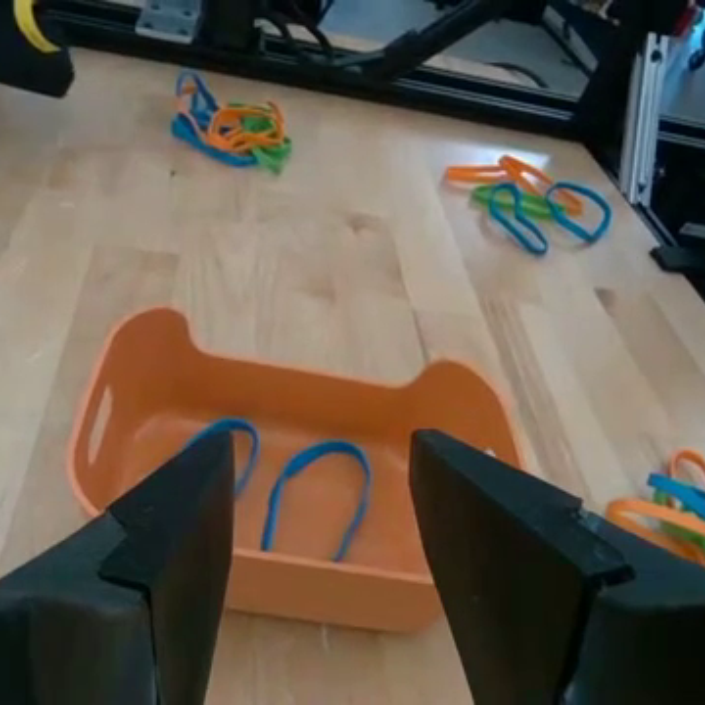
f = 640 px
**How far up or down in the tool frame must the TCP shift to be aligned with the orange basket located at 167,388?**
You'd move 4.9cm down.

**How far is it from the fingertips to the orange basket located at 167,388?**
The orange basket located at 167,388 is 17.0cm away.

